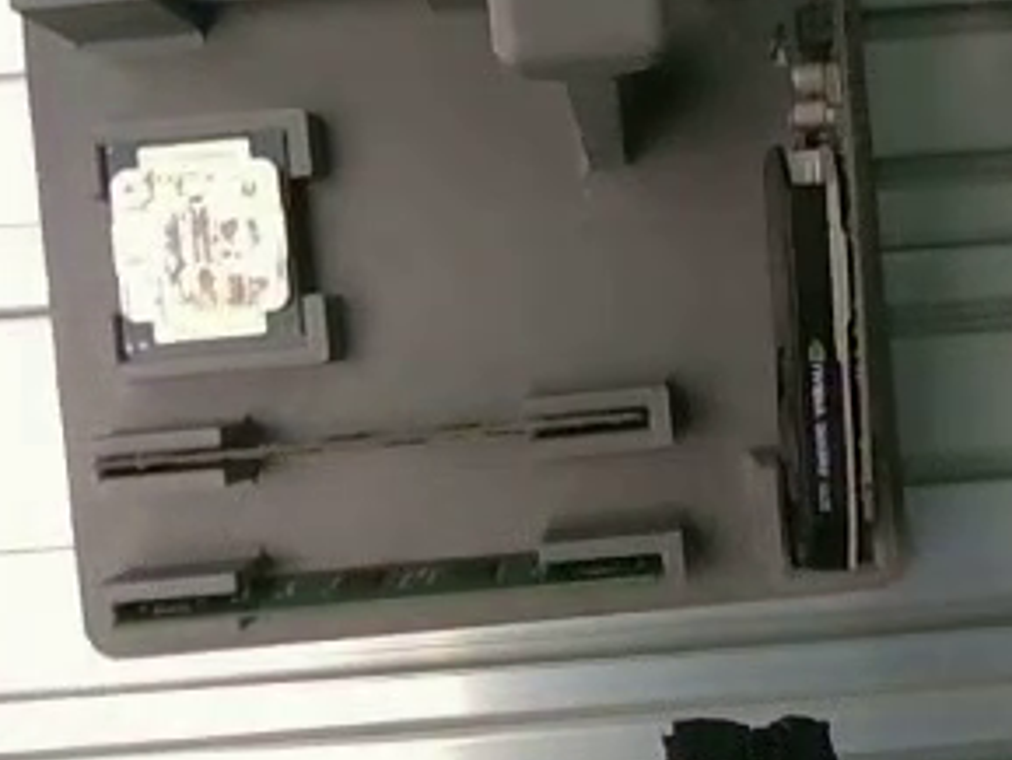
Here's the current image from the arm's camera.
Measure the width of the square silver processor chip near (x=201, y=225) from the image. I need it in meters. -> 0.045m
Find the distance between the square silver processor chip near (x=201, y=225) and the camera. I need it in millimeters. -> 344mm
